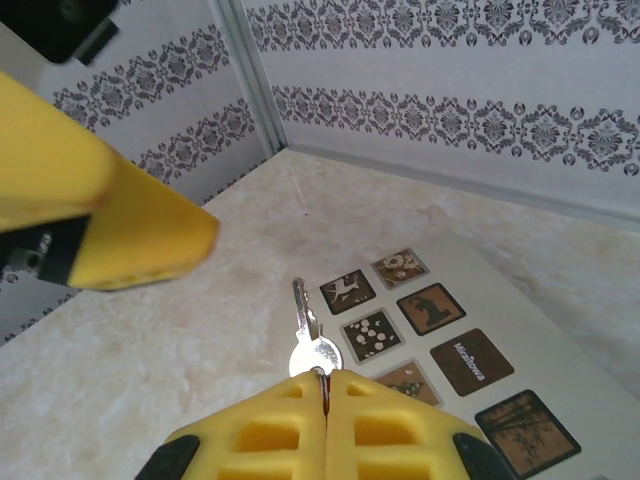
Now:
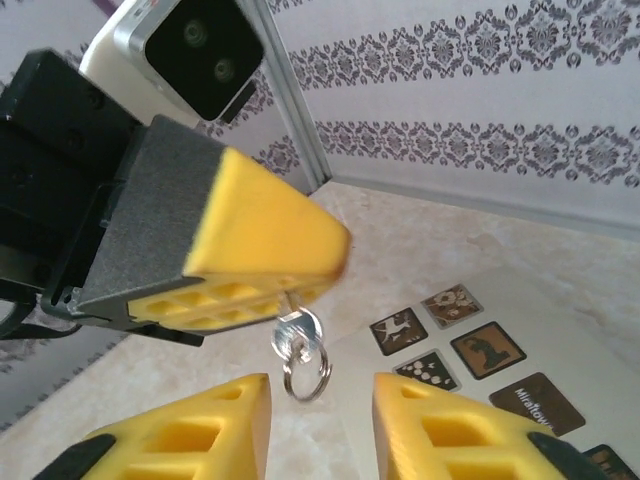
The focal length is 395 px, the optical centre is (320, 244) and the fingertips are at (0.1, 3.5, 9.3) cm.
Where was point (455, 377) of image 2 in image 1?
[399, 333]
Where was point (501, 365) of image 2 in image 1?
[442, 322]
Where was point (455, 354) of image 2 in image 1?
[400, 312]
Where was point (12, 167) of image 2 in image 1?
out of view
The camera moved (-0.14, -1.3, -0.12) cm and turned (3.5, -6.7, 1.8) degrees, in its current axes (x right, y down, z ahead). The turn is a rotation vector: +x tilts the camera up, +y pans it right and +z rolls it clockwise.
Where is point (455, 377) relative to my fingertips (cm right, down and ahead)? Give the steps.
Match in image 1: (399, 333)
Lens distortion: small
Without the rotation = (399, 333) rotated by (-3.5, 6.7, -1.8) degrees = (453, 359)
Disparity in y = 359 - 377 = -18 px
Pixels from centre = 359 - 244 = 115 px
Depth = (focal length * move down - pixels from centre * move ahead) / disparity = (395 * (-1.3) - 115 * (-0.12)) / (-18) = (-513.5 - (-13.8)) / (-18) = -499.7 / (-18) = 27.8 cm
Right of the camera ≈ 9.6 cm
Down from the camera ≈ 9.5 cm
From the fingertips = (right, down, depth) - fingertips = (9.6, 9.5, 27.8) - (0.1, 3.5, 9.3) = (9.5, 6.0, 18.5) cm
Is that point where the fingertips would close? no
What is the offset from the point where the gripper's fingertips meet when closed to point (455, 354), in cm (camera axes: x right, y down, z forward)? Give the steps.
Match in image 1: (400, 312)
Lens distortion: small
Without the rotation = (400, 312) rotated by (-3.5, 6.7, -1.8) degrees = (453, 336)
Disparity in y = 336 - 354 = -18 px
Pixels from centre = 336 - 244 = 92 px
Depth = (focal length * move down - pixels from centre * move ahead) / disparity = (395 * (-1.3) - 92 * (-0.12)) / (-18) = (-513.5 - (-11.04)) / (-18) = -502.46 / (-18) = 27.9 cm
Right of the camera = (x - centre x) * depth / focal length = (455 - 320) * 27.9 / 395 = 9.5 cm
Down from the camera = (y - centre y) * depth / focal length = (354 - 244) * 27.9 / 395 = 7.8 cm
From the fingertips = (right, down, depth) - fingertips = (9.5, 7.8, 27.9) - (0.1, 3.5, 9.3) = (9.4, 4.3, 18.6) cm
Is that point where the fingertips would close? no
